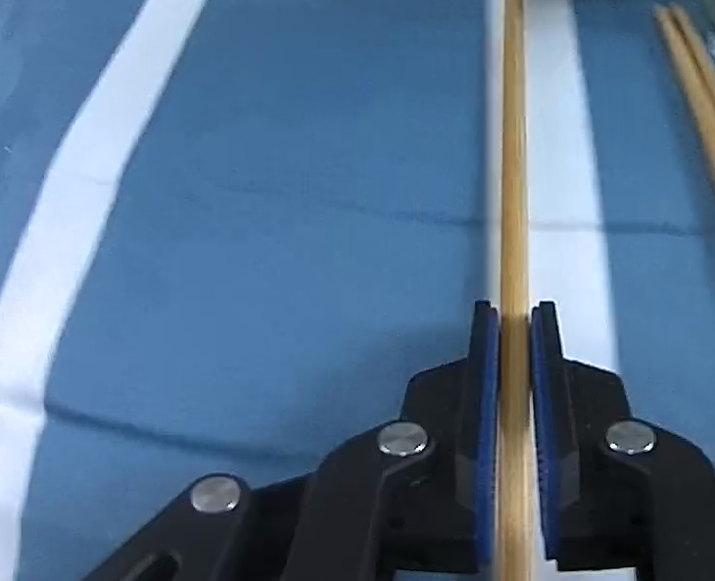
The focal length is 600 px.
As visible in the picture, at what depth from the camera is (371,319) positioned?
5.35 inches

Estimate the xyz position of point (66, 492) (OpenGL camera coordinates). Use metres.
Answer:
(-0.070, -0.049, -0.125)

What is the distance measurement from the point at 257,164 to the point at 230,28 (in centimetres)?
6.2

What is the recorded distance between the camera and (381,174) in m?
0.154

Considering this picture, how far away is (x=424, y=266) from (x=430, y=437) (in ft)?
0.208

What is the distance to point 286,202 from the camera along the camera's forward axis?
0.153m

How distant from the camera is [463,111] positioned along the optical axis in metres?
0.160

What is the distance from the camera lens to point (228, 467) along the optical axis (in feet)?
0.407

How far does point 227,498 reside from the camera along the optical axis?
0.074 meters

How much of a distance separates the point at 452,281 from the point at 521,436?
0.133 ft

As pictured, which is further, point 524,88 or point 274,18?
point 274,18

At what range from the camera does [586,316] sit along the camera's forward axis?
5.08 inches

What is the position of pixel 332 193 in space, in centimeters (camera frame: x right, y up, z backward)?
(-0.7, 2.4, -15.3)

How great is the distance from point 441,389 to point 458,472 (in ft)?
0.069

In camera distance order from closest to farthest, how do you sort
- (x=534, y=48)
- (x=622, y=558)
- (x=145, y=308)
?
(x=622, y=558) < (x=145, y=308) < (x=534, y=48)

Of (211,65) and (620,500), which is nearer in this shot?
(620,500)

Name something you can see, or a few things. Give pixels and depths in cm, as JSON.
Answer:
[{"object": "blue-striped worktop", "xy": [172, 174], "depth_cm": 16.2}]

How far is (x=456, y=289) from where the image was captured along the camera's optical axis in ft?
0.449
